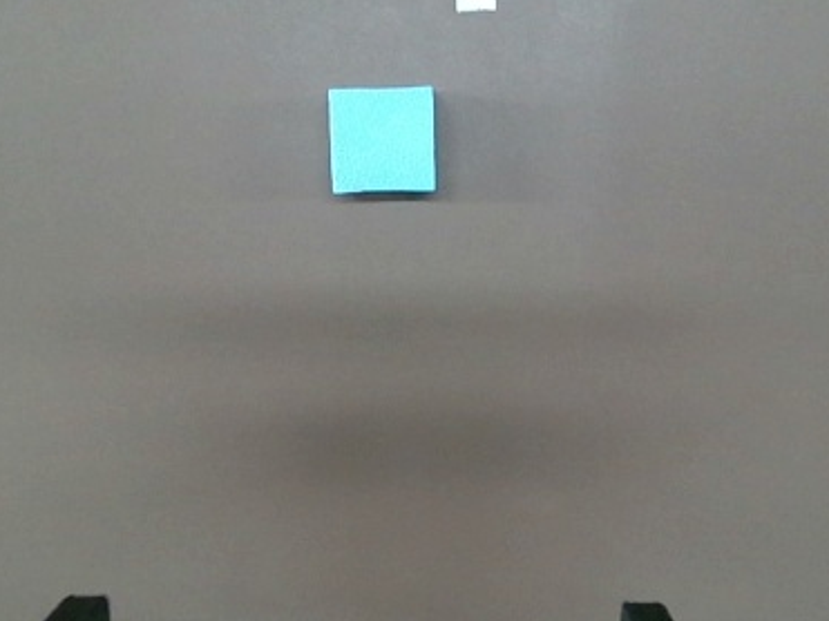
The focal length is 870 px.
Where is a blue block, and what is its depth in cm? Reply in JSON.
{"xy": [383, 126], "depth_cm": 51.0}
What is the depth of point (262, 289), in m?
0.58
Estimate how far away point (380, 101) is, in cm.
50.6
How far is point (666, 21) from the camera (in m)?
0.54
